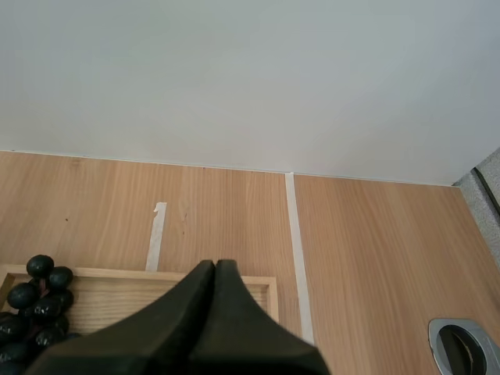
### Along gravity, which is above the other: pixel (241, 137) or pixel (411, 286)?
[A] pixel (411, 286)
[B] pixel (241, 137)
B

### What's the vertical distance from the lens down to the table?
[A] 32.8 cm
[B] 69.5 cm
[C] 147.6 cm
A

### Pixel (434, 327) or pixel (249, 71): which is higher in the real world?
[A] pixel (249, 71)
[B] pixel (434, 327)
A

